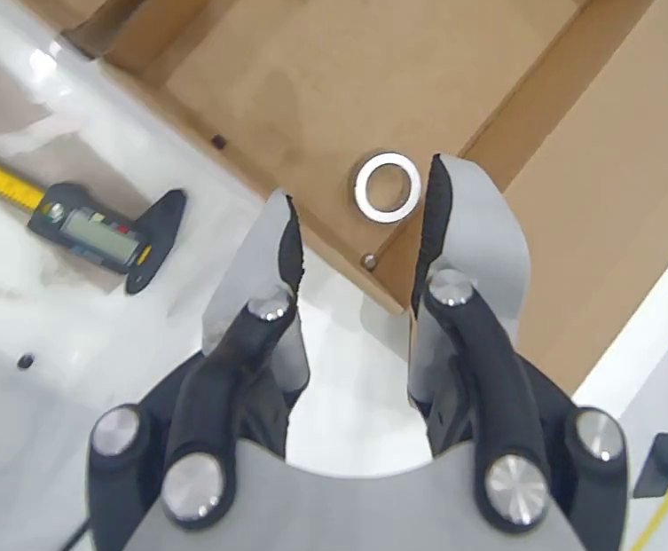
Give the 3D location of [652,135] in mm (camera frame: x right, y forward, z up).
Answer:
(261, 312, 111)

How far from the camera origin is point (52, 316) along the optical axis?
27.7cm

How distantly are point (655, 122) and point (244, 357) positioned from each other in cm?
38.0

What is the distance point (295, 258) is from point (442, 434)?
0.169 feet

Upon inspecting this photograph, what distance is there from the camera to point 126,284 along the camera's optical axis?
0.896 feet

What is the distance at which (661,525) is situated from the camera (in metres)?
1.963

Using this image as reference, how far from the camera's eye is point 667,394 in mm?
1683

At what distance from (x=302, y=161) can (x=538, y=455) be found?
0.247 meters

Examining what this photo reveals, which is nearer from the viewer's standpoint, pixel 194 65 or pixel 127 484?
pixel 127 484

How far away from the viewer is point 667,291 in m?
0.426

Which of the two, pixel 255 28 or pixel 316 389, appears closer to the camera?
pixel 255 28

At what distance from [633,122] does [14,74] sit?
413mm

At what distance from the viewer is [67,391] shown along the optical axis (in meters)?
0.295

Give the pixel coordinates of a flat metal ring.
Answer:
[389,214]

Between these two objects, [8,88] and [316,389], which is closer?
[8,88]

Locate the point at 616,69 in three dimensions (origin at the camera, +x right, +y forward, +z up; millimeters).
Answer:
(190, 251, 136)

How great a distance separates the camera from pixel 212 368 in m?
0.079

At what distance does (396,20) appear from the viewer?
266 millimetres
